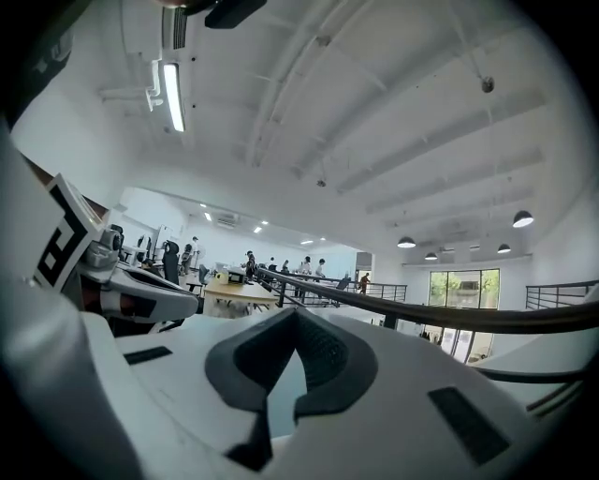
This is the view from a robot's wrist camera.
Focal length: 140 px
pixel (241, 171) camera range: 329 centimetres
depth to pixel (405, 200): 366 centimetres
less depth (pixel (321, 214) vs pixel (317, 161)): pixel (317, 161)
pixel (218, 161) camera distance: 304 centimetres
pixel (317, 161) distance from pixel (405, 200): 293 centimetres
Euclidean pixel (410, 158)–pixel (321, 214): 280 centimetres
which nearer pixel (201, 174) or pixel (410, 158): pixel (410, 158)
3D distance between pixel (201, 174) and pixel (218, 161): 54 centimetres
